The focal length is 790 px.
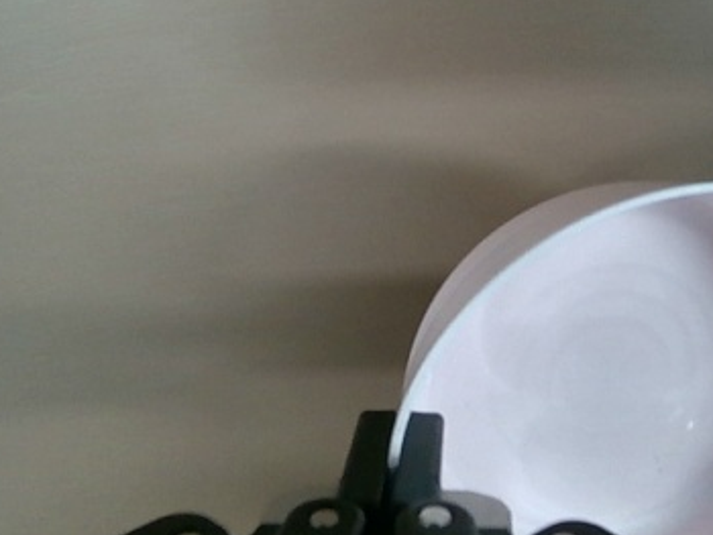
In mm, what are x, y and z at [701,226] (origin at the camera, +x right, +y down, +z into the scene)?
(79, -9, 173)

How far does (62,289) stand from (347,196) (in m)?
0.083

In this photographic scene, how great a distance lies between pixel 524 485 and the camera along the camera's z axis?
0.193m

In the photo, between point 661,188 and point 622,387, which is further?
point 622,387

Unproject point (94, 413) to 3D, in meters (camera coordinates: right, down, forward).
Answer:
(-0.074, 0.041, 0.241)

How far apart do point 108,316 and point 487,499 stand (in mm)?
121

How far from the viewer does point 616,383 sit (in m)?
0.186

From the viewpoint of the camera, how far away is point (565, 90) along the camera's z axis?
20.9 centimetres

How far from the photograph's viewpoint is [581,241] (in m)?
0.177

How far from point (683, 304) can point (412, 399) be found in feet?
0.246

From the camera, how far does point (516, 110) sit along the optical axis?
21.1 cm

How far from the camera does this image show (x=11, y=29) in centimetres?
20.9

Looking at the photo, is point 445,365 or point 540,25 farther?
point 540,25

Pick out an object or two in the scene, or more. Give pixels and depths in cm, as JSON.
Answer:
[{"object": "pink bowl", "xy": [709, 407], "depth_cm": 18.5}]

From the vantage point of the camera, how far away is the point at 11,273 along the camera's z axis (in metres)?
0.229

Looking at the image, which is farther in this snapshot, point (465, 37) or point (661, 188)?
point (465, 37)

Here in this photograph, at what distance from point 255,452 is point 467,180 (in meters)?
0.103

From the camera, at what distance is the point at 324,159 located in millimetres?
217
